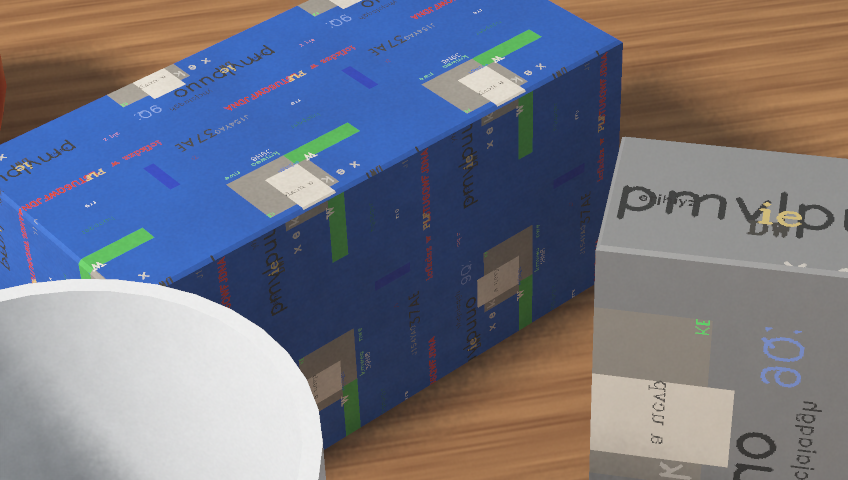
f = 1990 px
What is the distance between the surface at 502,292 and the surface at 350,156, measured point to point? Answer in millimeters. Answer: around 66 mm
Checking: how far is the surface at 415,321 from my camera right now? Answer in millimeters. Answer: around 454 mm
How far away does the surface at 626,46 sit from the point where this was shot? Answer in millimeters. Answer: around 580 mm
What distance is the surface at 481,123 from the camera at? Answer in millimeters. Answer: around 436 mm
